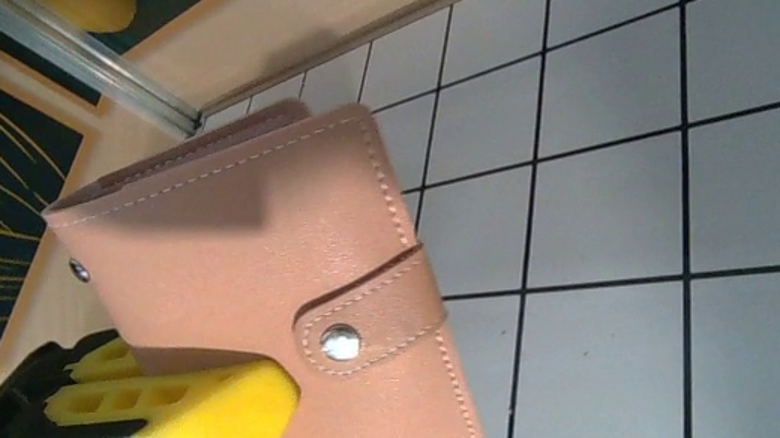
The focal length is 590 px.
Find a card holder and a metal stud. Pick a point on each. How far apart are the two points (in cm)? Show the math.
Card holder: pixel (260, 237), depth ≈ 13.7 cm
Metal stud: pixel (341, 341), depth ≈ 14.7 cm
Offset in the image plane ≈ 3.1 cm
Depth offset = 14.7 - 13.7 = 1.0 cm
Total distance = √(offset in the image plane² + depth offset²) = √(3.1² + 1.0²) = 3.3 cm
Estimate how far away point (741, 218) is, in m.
0.32
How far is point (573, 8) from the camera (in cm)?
45.6
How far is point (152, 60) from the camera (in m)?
0.78
